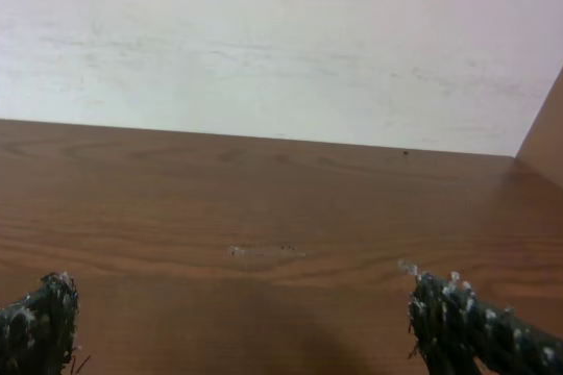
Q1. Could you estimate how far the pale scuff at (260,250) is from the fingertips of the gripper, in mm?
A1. 270 millimetres

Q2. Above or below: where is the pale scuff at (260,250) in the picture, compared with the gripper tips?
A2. above

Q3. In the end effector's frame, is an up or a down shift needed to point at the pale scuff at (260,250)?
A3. down

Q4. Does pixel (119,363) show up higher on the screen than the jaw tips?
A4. no

